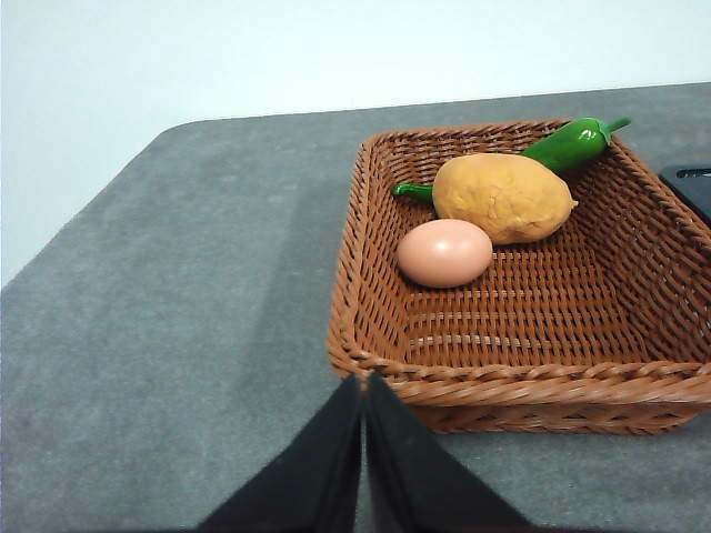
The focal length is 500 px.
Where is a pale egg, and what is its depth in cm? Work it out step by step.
Pixel: (444, 251)
Edge pixels: (397, 253), (492, 253)
Size in pixels = 492 - 397 = 95 px
Real size ≈ 5.9 cm
Depth = focal length × real size / size in pixels = 500 × 5.9 / 95 = 31.1 cm
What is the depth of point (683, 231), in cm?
27.3
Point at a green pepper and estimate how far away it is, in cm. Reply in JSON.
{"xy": [572, 143], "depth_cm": 36.4}
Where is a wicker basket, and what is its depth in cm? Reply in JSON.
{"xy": [522, 383], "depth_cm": 19.0}
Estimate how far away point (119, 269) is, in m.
0.399
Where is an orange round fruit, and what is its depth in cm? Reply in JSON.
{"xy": [502, 197], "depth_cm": 32.3}
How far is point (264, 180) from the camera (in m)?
0.526
